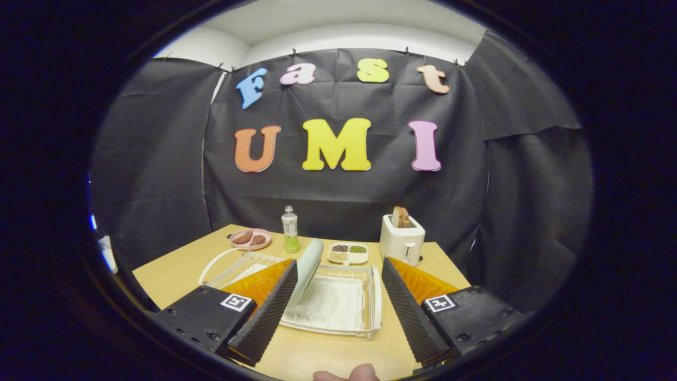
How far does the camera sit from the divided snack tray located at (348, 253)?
Roughly 64.2 centimetres
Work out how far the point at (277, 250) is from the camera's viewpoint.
Roughly 63.2 centimetres
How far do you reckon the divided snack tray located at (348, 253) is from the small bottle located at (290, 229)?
Roughly 25.1 centimetres
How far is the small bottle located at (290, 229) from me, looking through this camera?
Roughly 62.0 centimetres
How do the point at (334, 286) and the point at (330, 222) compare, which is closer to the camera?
The point at (334, 286)
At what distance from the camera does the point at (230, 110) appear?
Roughly 78.5 centimetres
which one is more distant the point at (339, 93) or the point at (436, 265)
The point at (339, 93)
